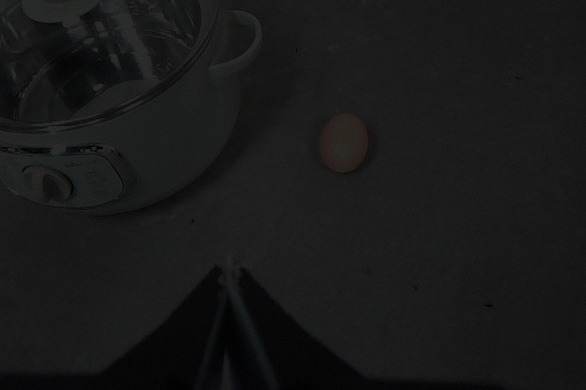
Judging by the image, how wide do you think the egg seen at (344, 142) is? approx. 4.4 cm
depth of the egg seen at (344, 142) approx. 44.8 cm
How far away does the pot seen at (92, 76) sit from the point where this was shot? approx. 53.6 cm
